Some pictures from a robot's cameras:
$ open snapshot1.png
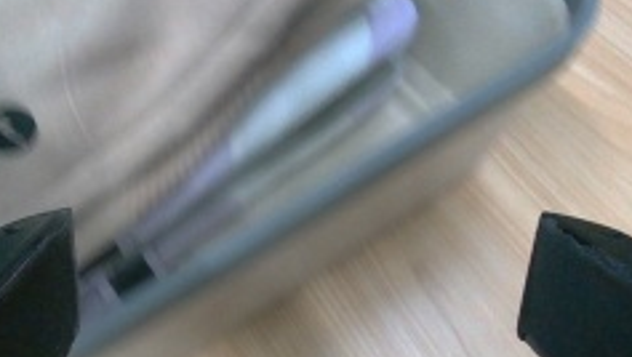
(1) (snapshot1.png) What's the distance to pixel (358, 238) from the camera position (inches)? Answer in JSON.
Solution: {"answer_in": 9.1}
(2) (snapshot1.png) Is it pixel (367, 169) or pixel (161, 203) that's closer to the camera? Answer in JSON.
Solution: {"answer": "pixel (367, 169)"}
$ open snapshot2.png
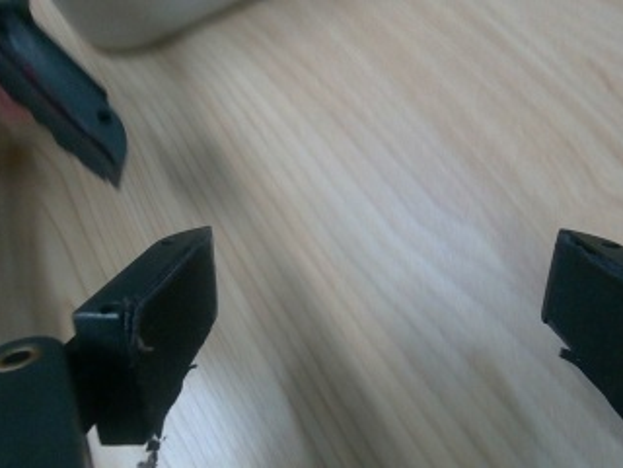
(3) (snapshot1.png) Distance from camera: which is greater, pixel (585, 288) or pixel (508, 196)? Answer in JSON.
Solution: {"answer": "pixel (508, 196)"}
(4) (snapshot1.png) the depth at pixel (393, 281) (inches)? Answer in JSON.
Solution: {"answer_in": 9.4}
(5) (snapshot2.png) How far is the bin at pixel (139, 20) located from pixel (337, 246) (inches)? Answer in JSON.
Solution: {"answer_in": 5.6}
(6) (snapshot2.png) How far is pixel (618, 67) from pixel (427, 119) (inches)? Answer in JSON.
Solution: {"answer_in": 3.4}
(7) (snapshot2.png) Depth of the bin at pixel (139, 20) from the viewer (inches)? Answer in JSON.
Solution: {"answer_in": 7.7}
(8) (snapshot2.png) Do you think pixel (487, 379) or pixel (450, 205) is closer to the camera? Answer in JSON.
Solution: {"answer": "pixel (487, 379)"}
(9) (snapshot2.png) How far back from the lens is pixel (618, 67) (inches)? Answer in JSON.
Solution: {"answer_in": 6.6}
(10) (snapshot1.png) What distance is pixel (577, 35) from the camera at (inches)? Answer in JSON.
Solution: {"answer_in": 7.5}
